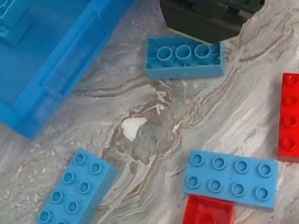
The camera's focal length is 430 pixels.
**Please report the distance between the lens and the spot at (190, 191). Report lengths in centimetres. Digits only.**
31.4

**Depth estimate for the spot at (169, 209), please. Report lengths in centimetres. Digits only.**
33.4

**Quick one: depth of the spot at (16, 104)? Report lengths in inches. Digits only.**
13.3

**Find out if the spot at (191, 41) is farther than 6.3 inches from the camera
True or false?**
true

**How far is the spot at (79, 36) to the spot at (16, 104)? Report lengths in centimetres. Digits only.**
7.2

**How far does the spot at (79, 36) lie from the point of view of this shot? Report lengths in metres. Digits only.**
0.345

